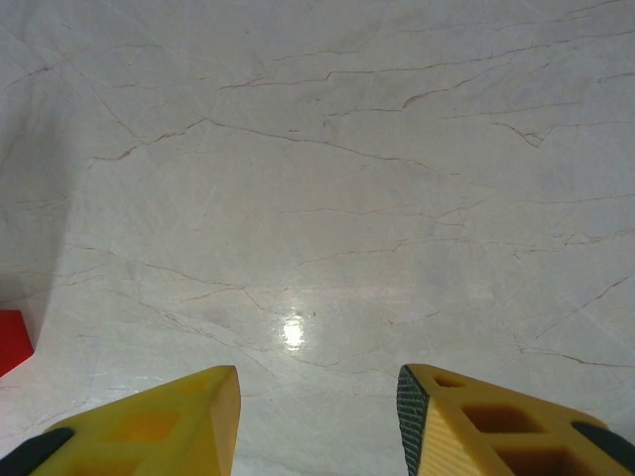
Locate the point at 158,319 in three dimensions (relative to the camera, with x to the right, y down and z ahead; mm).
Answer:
(-88, 46, 222)

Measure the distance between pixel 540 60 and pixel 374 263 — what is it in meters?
0.108

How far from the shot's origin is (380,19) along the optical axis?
0.157 metres

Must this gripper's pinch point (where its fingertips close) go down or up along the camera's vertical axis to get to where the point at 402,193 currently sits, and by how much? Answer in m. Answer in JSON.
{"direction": "up", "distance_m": 0.056}

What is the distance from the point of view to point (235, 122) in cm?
17.9

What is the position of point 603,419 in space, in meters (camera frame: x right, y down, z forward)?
(0.147, 0.091, 0.196)

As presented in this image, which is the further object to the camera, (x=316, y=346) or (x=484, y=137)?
(x=316, y=346)

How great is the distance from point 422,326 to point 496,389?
124mm

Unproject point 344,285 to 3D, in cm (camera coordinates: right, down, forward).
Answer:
(1.6, 2.3, 19.6)

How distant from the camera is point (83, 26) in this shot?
17.7 centimetres

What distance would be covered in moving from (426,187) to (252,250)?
0.294ft

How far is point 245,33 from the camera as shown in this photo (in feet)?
0.547

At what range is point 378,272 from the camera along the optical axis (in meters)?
0.191

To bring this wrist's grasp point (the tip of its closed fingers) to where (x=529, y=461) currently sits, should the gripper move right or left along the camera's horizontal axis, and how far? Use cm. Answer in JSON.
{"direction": "right", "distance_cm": 3.1}

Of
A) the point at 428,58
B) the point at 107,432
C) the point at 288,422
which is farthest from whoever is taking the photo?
the point at 288,422

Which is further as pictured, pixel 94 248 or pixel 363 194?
pixel 94 248

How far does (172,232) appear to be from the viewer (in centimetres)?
20.3

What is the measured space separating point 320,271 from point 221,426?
4.81 inches

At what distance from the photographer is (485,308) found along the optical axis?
187mm

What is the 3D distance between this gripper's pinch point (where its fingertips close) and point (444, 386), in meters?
0.030

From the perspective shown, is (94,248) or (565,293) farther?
(94,248)

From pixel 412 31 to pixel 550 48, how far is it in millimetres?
53

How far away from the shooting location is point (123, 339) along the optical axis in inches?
9.07

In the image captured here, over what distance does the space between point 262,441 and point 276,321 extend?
86 mm

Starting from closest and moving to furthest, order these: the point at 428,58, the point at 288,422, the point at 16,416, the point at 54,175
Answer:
the point at 428,58, the point at 54,175, the point at 288,422, the point at 16,416

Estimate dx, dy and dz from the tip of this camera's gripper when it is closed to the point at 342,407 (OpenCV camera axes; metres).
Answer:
(0.015, 0.060, 0.127)

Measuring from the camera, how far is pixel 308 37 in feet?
0.536
